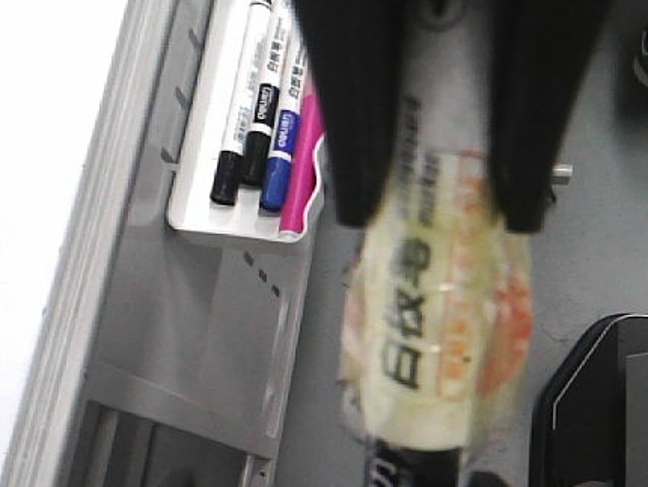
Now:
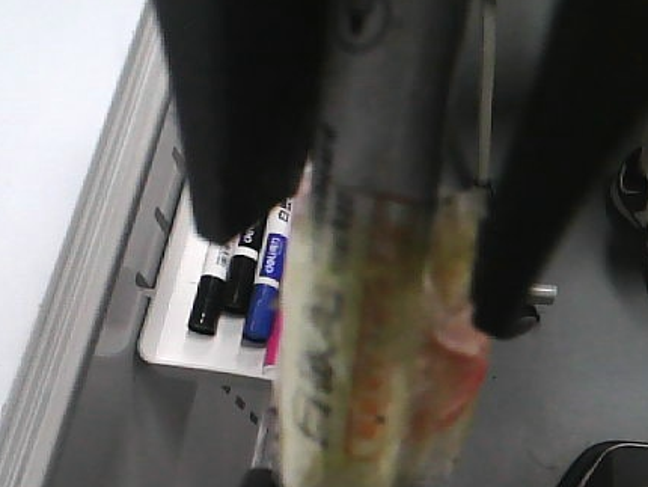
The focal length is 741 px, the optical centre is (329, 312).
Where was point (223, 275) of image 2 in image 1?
[240, 150]
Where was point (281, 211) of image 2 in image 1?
[291, 88]
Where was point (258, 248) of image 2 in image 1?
[271, 124]
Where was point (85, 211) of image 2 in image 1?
[114, 83]
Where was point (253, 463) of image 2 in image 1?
[277, 332]
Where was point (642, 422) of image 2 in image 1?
out of view
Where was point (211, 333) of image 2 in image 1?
[232, 204]
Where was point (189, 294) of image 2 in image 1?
[210, 168]
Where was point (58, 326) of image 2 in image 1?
[98, 183]
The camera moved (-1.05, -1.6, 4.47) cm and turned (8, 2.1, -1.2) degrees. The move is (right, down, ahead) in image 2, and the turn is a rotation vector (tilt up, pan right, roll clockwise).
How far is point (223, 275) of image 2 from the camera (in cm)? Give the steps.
Match in image 1: (240, 150)
Lens distortion: small
Corrected for the turn = (240, 150) rotated by (-8, -2.1, 1.2) degrees = (217, 253)
Shift in y = 253 − 275 = -22 px
Pixels from centre = 253 − 312 = -59 px
Depth = (focal length × move down − pixels from centre × move ahead) ÷ shift = (741 × (-1.6) − (-59) × 4.47) ÷ (-22) = (-1185.6 − (-263.73)) ÷ (-22) = -921.87 ÷ (-22) = 41.9 cm
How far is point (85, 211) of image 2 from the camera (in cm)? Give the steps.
Match in image 1: (114, 83)
Lens distortion: small
Corrected for the turn = (114, 83) rotated by (-8, -2.1, 1.2) degrees = (96, 186)
Shift in y = 186 − 211 = -25 px
Pixels from centre = 186 − 312 = -126 px
Depth = (focal length × move down − pixels from centre × move ahead) ÷ shift = (741 × (-1.6) − (-126) × 4.47) ÷ (-25) = (-1185.6 − (-563.22)) ÷ (-25) = -622.38 ÷ (-25) = 24.9 cm
